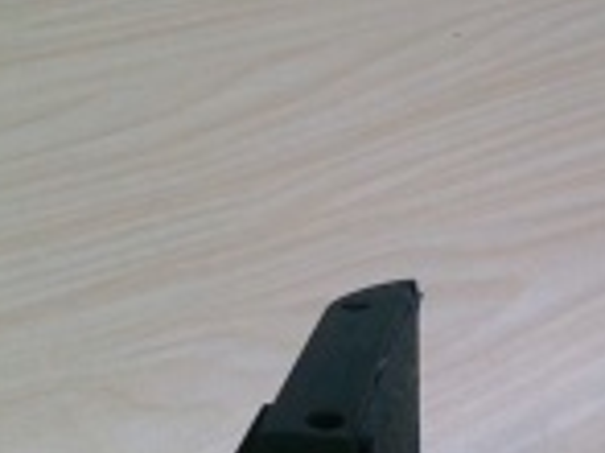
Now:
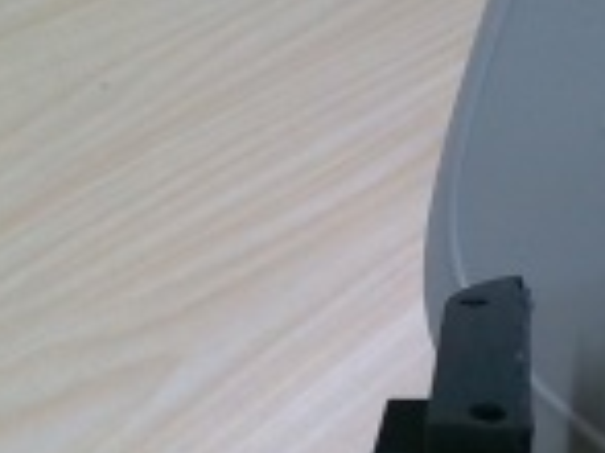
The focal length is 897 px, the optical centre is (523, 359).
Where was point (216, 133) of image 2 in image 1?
[556, 97]
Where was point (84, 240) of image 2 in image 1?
[440, 164]
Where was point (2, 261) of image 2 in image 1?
[368, 166]
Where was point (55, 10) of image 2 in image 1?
out of view
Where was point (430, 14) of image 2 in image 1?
out of view
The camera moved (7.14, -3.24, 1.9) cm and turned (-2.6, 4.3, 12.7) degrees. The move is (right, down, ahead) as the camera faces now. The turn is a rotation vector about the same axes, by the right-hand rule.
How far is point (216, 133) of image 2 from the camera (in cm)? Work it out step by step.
Same point in image 1: (556, 97)
Lens distortion: small
Corrected for the turn = (556, 97) rotated by (2.6, -4.3, -12.7) degrees = (425, 58)
Disparity in x = 425 - 216 = 209 px
Pixels from centre = 425 - 523 = -98 px
Depth = (focal length * move right - pixels from centre * move ahead) / disparity = (897 * 7.14 - (-98) * 1.9) / 209 = (6404.58 - (-186.2)) / 209 = 6590.78 / 209 = 31.5 cm
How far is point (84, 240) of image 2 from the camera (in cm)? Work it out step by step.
Same point in image 1: (440, 164)
Lens distortion: small
Corrected for the turn = (440, 164) rotated by (2.6, -4.3, -12.7) degrees = (324, 150)
Disparity in x = 324 - 84 = 240 px
Pixels from centre = 324 - 523 = -199 px
Depth = (focal length * move right - pixels from centre * move ahead) / disparity = (897 * 7.14 - (-199) * 1.9) / 240 = (6404.58 - (-378.1)) / 240 = 6782.68 / 240 = 28.3 cm
